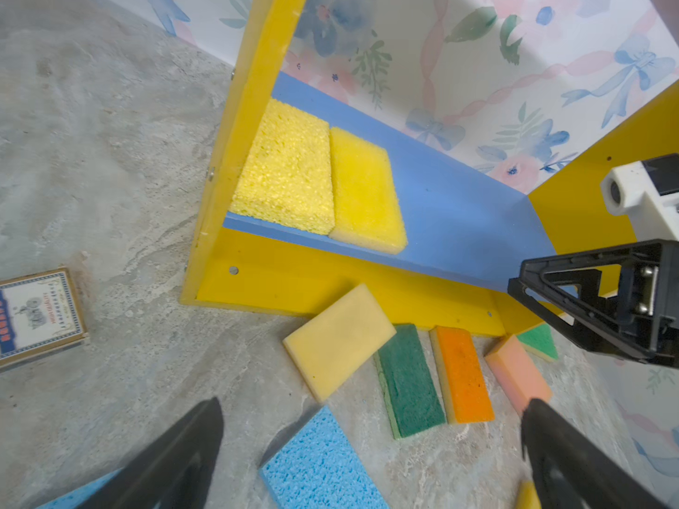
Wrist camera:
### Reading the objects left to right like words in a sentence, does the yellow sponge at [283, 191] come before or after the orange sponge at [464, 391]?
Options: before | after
before

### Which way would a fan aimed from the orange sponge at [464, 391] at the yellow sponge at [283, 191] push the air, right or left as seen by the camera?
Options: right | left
left

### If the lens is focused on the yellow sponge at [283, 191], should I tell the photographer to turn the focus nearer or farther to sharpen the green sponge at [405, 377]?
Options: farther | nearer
farther

